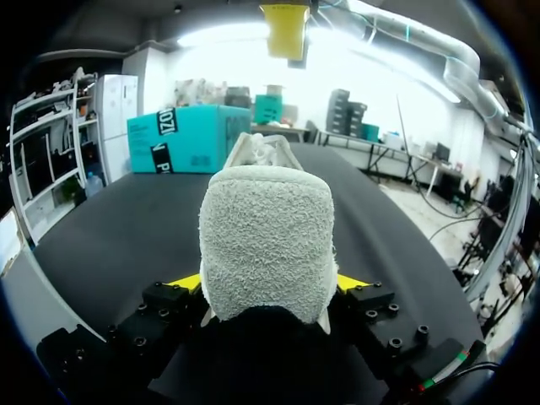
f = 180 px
depth of point [179, 272]
(Unit: feet) -> ~0.5 ft.
Give me the depth of point [234, 98]. (Unit: feet) -> ~7.6 ft.
Point [284, 91]: less than 20 ft from camera? True or false? -> True.
Which is nearer in depth, point [393, 182] or point [220, 148]? -> Point [220, 148].
Does point [327, 66] lie farther from the camera than point [167, 115]? True or false? -> True.
What's the as-the-crow-flies distance from point [220, 148] to point [284, 91] in feet? -> ~9.4 ft.
Say how far point [327, 66] is from point [234, 98]. (Unit: feet) -> ~5.6 ft.
Measure the straight-line distance from point [393, 182] to point [167, 115]. (Unit: feet) -> ~12.8 ft.
